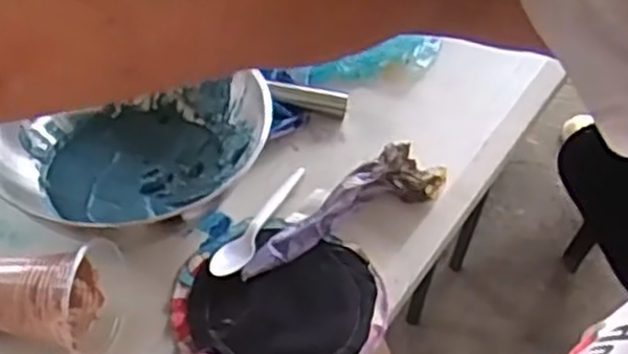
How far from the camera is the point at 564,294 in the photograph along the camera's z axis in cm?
155.5

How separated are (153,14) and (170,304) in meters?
0.453

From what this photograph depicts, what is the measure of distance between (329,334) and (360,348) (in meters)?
0.027

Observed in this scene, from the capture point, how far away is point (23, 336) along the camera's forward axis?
1.884 feet

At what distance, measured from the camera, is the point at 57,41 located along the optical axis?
18.7cm

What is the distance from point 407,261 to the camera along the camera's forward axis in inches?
26.36

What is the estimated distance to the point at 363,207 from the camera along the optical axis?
2.264 ft

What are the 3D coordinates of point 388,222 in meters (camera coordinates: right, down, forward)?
(0.064, 0.041, 0.690)

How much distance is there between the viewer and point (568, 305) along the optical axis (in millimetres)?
1544

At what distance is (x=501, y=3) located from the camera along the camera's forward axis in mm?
255

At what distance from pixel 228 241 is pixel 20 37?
50.0 cm

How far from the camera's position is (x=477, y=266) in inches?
63.79

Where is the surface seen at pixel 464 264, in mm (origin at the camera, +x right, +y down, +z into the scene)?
(302, 180, 1621)

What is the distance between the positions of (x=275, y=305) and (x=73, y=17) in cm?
44.5

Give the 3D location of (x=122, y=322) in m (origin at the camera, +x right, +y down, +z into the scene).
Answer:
(-0.153, 0.116, 0.614)

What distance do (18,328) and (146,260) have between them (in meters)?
0.119

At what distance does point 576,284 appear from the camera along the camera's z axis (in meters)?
1.567
